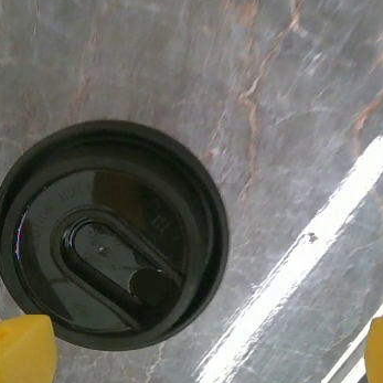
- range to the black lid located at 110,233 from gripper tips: 6.7 cm
